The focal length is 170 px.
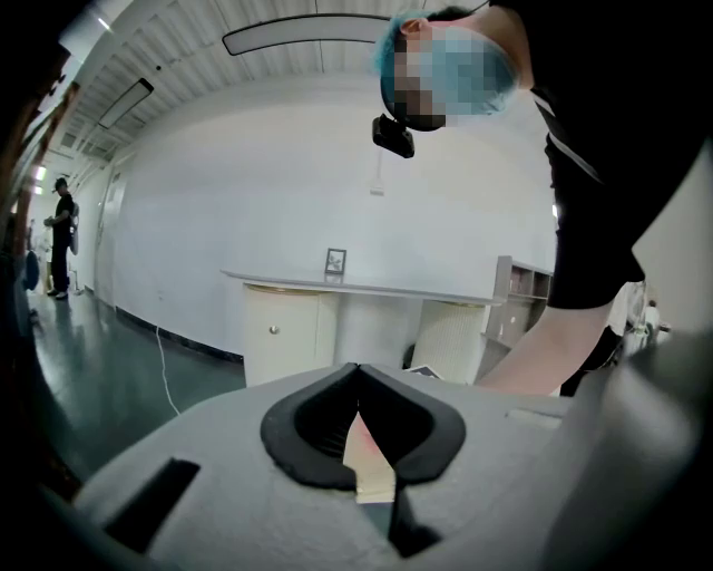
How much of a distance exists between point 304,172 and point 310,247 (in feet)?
1.702

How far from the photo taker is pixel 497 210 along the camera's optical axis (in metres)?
1.063

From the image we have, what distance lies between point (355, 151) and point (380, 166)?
0.675 ft

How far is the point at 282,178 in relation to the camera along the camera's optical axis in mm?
970

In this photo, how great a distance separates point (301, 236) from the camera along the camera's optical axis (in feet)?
3.297

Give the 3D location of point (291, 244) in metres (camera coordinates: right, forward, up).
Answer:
(-0.411, 1.005, 0.240)

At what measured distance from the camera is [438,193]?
102.9cm

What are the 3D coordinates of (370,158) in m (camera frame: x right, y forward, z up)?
(0.094, 0.991, 0.846)

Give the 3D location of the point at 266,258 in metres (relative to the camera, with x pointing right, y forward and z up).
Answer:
(-0.579, 1.001, 0.160)

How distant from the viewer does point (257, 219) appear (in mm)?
982

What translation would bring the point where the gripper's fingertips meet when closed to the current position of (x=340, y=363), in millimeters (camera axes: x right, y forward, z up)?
(-118, 956, -488)

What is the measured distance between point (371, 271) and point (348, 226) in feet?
1.036

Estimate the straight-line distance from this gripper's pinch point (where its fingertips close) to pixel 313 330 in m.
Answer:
0.479

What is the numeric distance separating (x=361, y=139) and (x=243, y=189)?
35.51 inches

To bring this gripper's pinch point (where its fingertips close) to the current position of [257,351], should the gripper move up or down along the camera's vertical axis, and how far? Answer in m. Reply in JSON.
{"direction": "down", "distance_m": 0.184}

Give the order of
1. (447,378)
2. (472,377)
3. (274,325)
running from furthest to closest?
(472,377), (447,378), (274,325)

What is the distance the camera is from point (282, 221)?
3.255ft

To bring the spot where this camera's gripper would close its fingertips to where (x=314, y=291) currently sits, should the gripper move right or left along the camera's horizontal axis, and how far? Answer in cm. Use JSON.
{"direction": "left", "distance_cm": 14.4}

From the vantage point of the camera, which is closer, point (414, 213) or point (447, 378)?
point (447, 378)

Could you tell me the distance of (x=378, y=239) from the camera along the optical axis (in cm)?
103.0

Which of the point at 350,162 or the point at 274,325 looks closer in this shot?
the point at 274,325

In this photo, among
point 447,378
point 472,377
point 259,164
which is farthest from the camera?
point 472,377

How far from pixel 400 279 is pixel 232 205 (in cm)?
127.2

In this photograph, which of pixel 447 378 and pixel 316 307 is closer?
pixel 316 307

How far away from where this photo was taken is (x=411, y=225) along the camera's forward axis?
103.5cm

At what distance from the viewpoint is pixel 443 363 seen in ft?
2.040

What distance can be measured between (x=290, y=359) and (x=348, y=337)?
0.570 m
